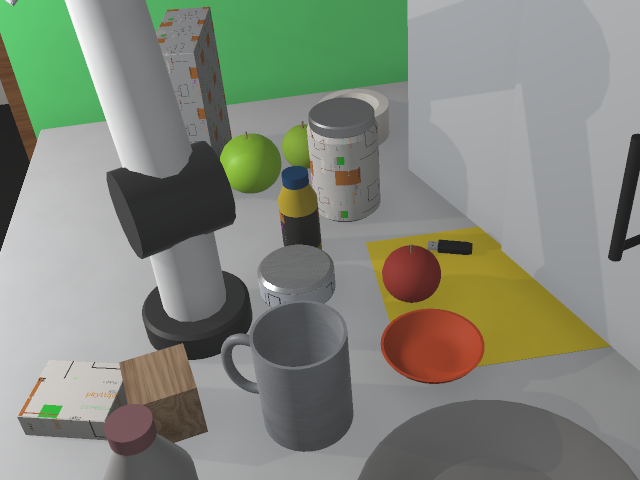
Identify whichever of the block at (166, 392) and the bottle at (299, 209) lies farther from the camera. the bottle
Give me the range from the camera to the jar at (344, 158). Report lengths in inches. about 34.9 in
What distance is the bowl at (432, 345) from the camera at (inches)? about 30.0 in
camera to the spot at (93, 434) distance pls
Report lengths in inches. about 27.5 in
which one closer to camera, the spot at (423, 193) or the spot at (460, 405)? the spot at (460, 405)
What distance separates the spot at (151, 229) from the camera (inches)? about 26.6 in
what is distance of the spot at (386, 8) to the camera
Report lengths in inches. about 46.4 in
